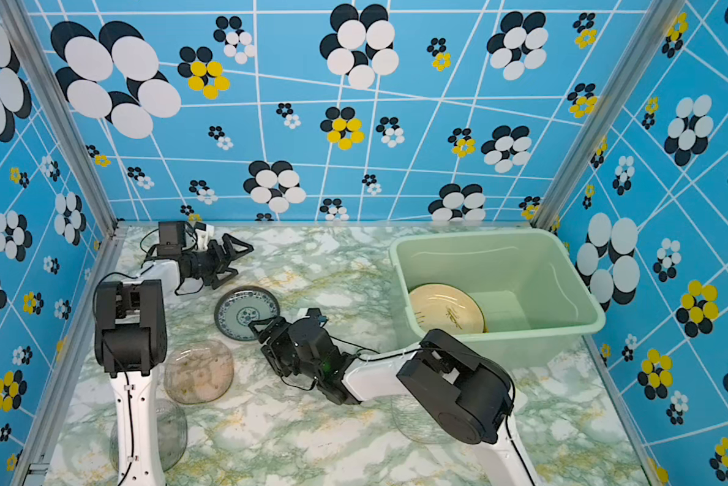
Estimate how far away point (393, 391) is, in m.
0.66
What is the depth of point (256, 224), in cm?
125.7
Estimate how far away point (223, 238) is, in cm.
102.0
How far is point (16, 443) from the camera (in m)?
0.88
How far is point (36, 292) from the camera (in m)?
0.94
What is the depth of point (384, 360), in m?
0.67
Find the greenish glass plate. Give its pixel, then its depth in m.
(171, 430), 0.879 m
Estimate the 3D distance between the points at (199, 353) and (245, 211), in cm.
42.9
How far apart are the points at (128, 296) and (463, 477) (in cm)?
67.0
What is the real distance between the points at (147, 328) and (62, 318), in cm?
50.9
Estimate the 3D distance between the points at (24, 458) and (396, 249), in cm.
85.5
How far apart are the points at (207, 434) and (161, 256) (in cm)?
36.8
